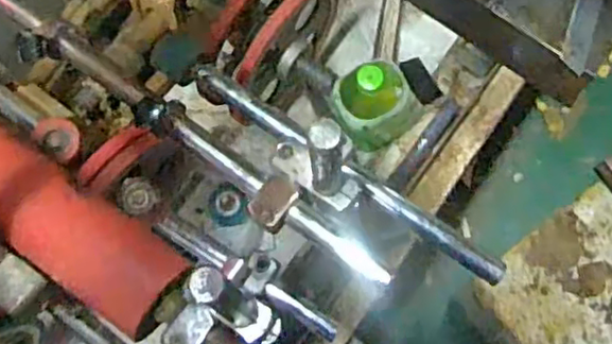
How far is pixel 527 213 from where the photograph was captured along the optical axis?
1661mm

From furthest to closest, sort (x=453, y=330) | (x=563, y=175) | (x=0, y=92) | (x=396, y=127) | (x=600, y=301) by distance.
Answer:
(x=563, y=175) > (x=453, y=330) > (x=600, y=301) > (x=396, y=127) > (x=0, y=92)

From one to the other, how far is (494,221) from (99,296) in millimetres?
1180

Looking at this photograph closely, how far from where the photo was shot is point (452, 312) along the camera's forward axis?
1.500 m

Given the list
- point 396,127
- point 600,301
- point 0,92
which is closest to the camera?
point 0,92

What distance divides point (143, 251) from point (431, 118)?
1.602 ft

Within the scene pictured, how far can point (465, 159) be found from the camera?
1.080 meters

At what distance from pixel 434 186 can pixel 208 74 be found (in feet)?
1.455

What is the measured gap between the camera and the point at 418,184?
3.341 ft

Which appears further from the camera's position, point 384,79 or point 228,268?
point 384,79

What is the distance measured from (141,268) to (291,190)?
16.2 cm

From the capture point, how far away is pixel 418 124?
3.312 ft

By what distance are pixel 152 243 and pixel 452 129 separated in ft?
1.755

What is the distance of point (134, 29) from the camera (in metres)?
0.962

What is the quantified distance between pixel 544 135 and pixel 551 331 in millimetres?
545

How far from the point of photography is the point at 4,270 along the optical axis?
0.639 meters

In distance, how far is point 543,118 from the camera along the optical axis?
1699 millimetres

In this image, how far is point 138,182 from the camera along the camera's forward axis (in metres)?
0.725

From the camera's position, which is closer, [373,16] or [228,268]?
[228,268]

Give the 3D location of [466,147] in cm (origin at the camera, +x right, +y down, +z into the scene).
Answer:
(24.7, -3.9, 107.6)

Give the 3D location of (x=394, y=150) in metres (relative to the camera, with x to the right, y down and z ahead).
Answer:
(0.126, -0.031, 1.001)

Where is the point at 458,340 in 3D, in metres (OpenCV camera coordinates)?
(0.321, 0.350, 1.495)
